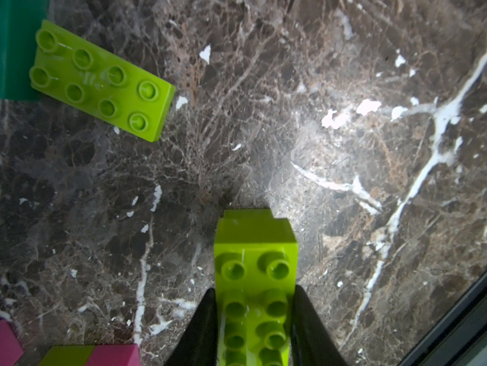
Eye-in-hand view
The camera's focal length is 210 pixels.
Do you know how wide the green toy block at (76, 72) is in cm? Digits only. Answer: 3.1
Which is nearer in depth, the green toy block at (76, 72) or the pink brick at (108, 356)? Answer: green toy block
